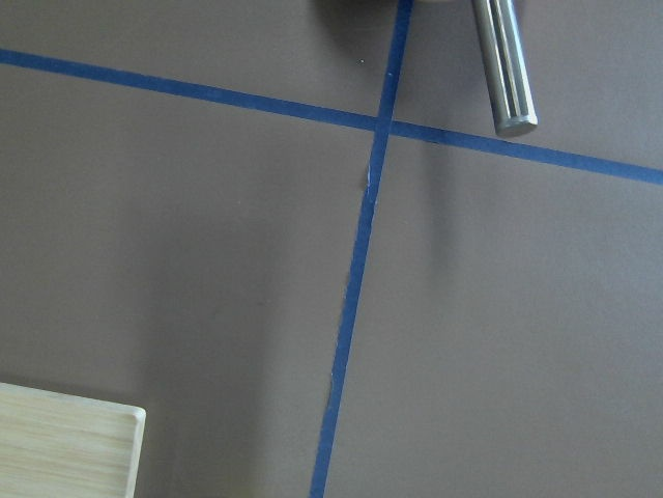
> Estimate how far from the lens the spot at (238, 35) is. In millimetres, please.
337
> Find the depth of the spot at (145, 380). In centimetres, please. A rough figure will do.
34
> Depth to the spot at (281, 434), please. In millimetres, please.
339
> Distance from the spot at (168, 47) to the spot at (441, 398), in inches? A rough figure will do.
12
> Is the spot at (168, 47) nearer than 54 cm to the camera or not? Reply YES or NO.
YES
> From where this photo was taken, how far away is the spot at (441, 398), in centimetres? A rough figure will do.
34
